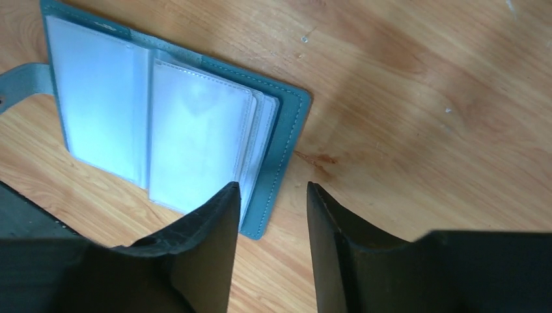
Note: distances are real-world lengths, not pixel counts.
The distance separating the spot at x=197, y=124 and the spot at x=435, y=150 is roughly 12 cm.
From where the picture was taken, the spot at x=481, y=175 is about 13 cm away.
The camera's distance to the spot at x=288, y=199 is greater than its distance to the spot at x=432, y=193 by 3 cm.
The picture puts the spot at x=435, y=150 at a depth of 13 cm.
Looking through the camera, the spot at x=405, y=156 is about 13 cm away.
